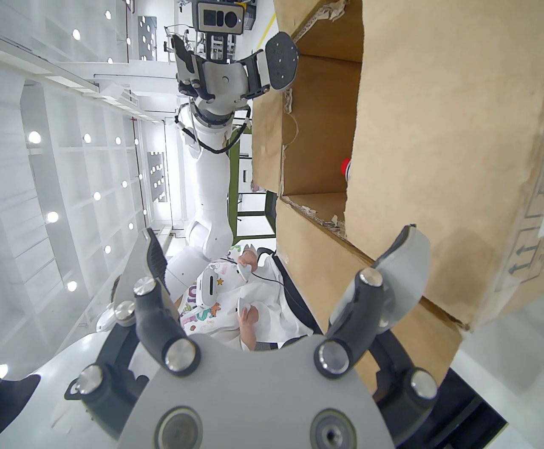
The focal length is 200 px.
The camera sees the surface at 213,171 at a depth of 0.40m.
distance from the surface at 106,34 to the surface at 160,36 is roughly 1.42m
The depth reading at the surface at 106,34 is 4.98m.
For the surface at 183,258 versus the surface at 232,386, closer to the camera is the surface at 232,386.
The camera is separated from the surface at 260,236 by 1.26m.
